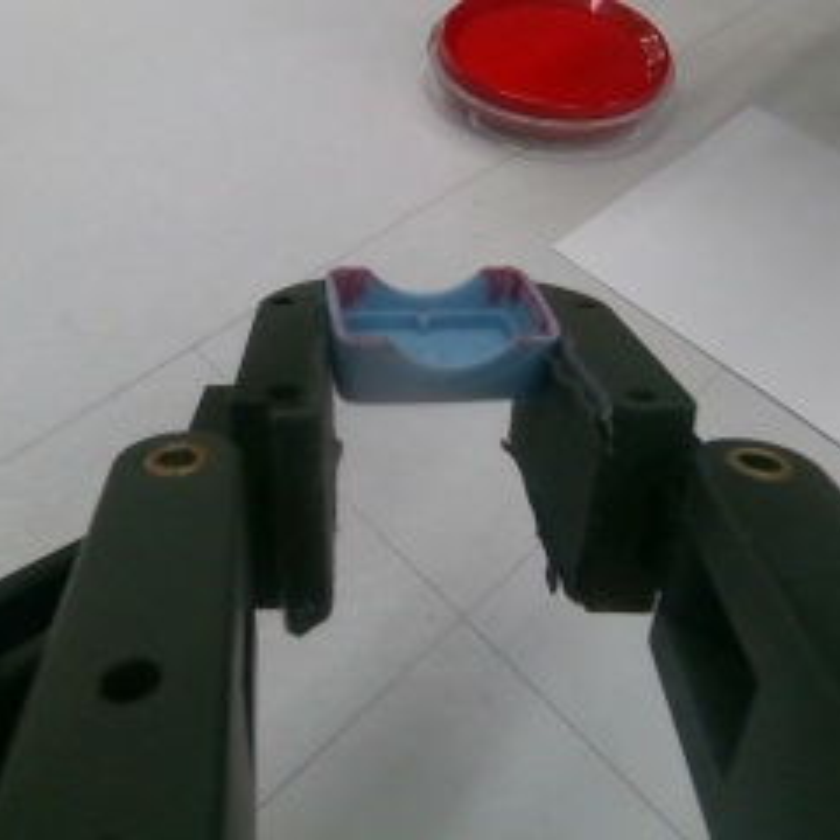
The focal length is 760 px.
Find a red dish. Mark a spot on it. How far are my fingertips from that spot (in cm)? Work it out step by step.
Where the fingertips would meet: at (408, 387), depth ≈ 10.8 cm
Red dish: at (551, 61), depth ≈ 24.6 cm
Forward = object depth - fingertip depth = 24.6 - 10.8 = 13.8 cm
Right of the fingertips ≈ 5.3 cm
Down from the fingertips ≈ -11.2 cm
Total distance = √(forward² + right² + down²) = √(13.8² + 5.3² + (-11.2)²) = 18.5 cm
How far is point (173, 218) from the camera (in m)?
0.214
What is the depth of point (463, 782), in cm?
13.3
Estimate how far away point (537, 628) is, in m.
0.149
